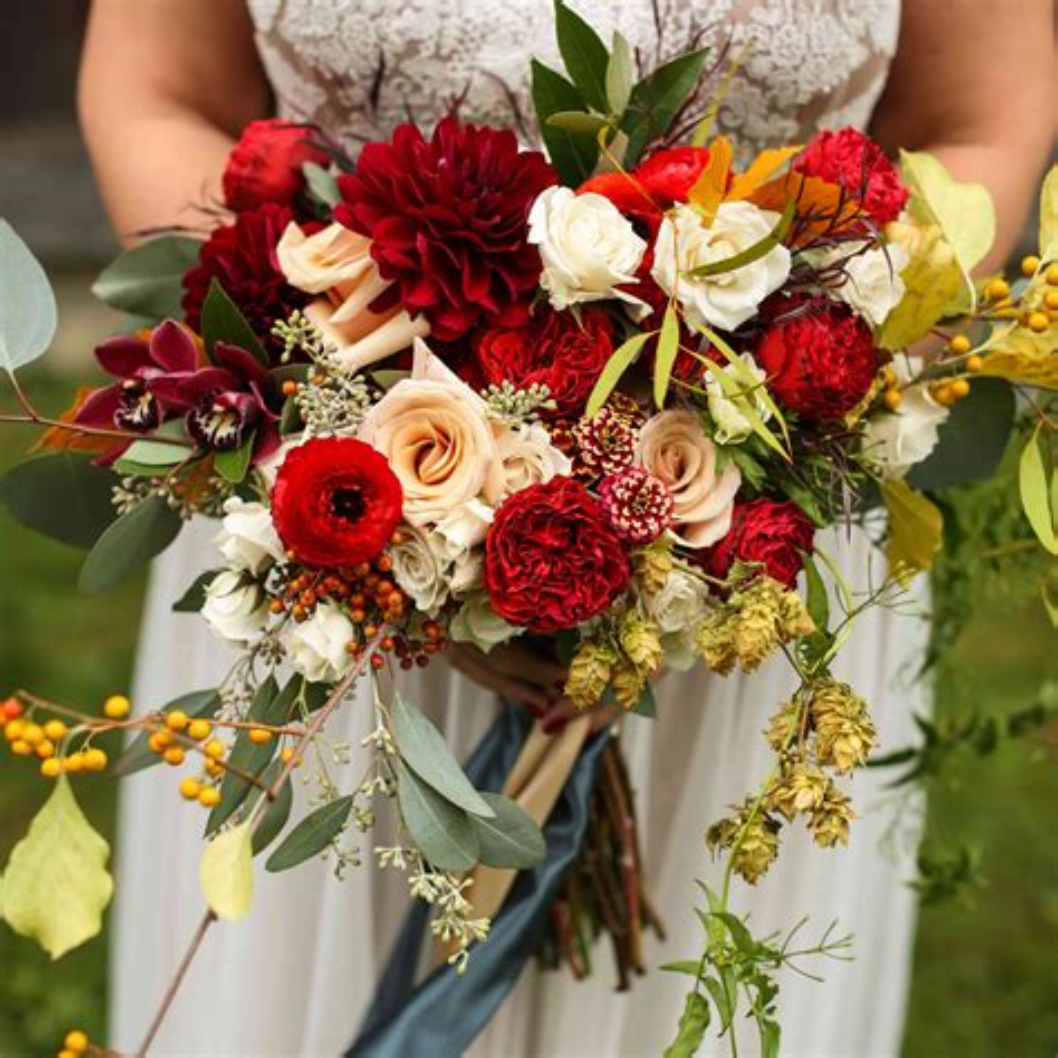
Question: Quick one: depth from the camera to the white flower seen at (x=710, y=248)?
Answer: Close to 4.0 ft.

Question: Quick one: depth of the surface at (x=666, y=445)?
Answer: Close to 4.1 ft.

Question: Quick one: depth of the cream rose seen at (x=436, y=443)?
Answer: Close to 4.0 ft.

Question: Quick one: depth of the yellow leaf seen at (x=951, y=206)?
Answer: Close to 4.4 ft.

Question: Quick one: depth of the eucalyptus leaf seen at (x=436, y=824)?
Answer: Close to 3.9 ft.

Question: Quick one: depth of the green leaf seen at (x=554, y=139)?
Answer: Close to 4.2 ft.

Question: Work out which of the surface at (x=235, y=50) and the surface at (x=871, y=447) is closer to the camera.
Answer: The surface at (x=871, y=447) is nearer the lens.

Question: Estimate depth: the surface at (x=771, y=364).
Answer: The camera is 4.1 ft from the surface at (x=771, y=364).

